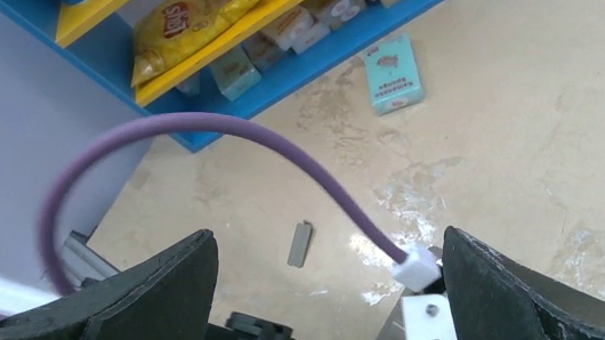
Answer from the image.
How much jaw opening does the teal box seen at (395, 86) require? roughly 2.7 inches
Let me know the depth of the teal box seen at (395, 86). roughly 23.8 inches
